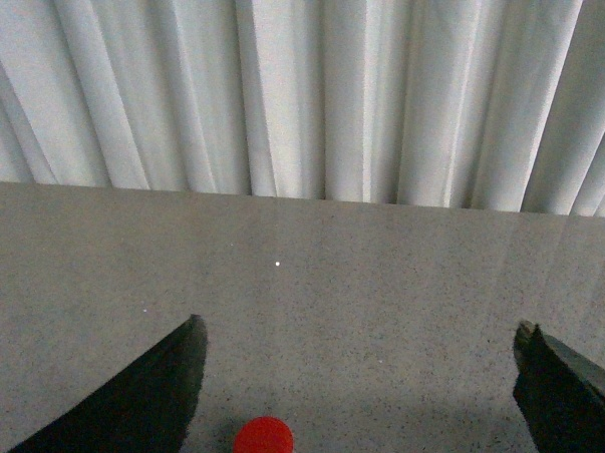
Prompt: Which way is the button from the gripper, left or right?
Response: Left

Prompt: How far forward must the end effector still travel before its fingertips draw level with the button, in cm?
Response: ~7.7 cm

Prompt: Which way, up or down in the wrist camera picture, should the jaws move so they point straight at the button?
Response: Down

